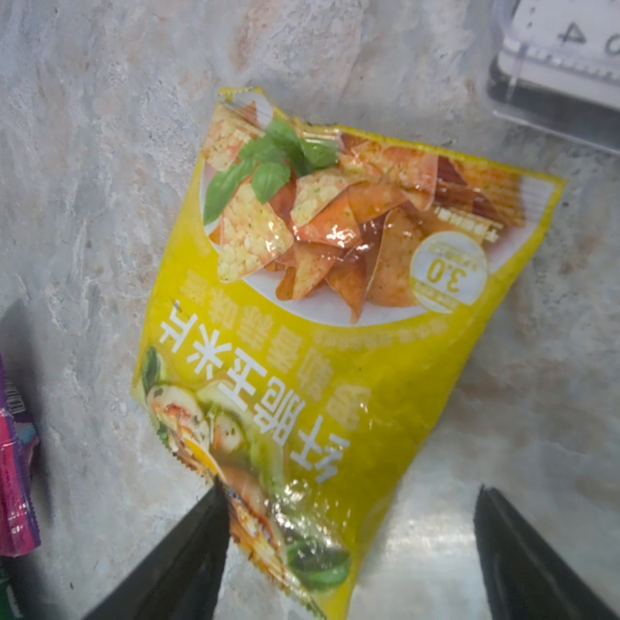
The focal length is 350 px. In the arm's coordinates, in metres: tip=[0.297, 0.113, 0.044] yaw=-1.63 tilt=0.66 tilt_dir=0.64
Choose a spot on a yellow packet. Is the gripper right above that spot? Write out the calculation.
Yellow packet: at (350, 248)
Where the gripper would land: (359, 498)
Error right in the image ≈ -0.005 m
Error up in the image ≈ 0.069 m
Image right, in the arm's axes = (cos(yaw), sin(yaw)) = (cos(-1.63), sin(-1.63)) = (-0.059, -0.998)
Image up, in the arm's axes = (-sin(yaw), cos(yaw)) = (0.998, -0.059)
Move = error right × image right + error up × image up = -0.005 × (-0.059, -0.998) + 0.069 × (0.998, -0.059) = (0.069, 0.001) m
Target = tip + move = (0.297, 0.113) + (0.069, 0.001) = (0.366, 0.114) m
Length of the move = √(0.069² + 0.001²) = 0.069 m
Lined up (within 0.02 m)? 0.069 ≥ 0.02, so no
